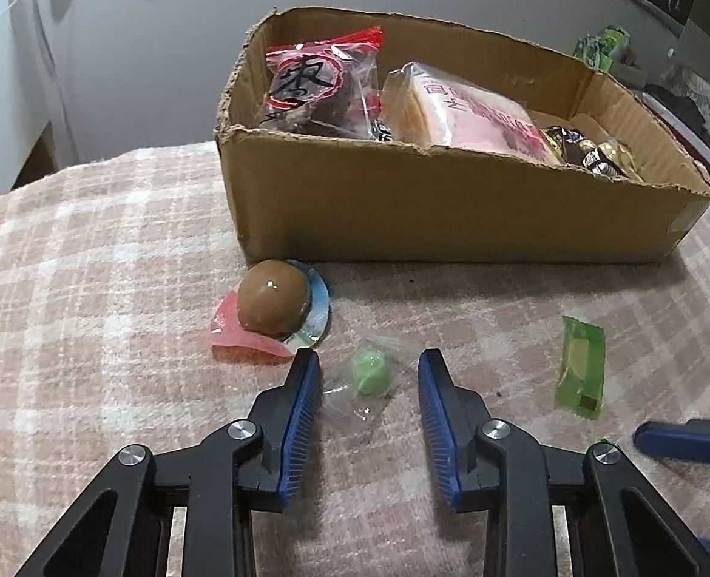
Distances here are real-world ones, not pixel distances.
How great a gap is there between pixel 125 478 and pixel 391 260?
0.13m

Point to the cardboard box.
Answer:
[437, 218]

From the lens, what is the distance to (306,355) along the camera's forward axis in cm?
11.8

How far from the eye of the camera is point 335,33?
209 mm

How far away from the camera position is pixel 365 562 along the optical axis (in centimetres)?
9.2

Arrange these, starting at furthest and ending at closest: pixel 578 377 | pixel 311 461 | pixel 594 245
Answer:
1. pixel 594 245
2. pixel 578 377
3. pixel 311 461

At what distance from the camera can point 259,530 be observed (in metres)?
0.10

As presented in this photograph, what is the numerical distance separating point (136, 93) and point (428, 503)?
66.5 cm

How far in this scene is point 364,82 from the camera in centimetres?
13.6

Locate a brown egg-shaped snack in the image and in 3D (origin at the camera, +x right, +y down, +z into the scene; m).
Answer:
(273, 297), at (-0.028, 0.003, 0.128)

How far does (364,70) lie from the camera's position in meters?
0.14

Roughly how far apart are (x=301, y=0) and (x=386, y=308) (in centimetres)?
55.1

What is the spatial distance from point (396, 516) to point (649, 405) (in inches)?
4.96

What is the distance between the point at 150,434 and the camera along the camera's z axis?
10.7 centimetres

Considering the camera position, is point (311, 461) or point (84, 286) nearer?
point (311, 461)

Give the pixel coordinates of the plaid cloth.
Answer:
[43,285]

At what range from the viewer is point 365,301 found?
0.486 feet

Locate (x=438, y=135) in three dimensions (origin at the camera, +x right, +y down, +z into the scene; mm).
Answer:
(36, -67, 152)

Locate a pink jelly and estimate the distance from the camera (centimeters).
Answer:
(237, 340), 13.0 centimeters

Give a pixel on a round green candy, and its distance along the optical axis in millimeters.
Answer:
(371, 374), 126 millimeters

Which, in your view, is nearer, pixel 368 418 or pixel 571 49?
pixel 368 418

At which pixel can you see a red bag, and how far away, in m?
(316, 85), 0.121 m

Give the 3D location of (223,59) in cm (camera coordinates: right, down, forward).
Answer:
(-21.6, -36.2, 49.3)
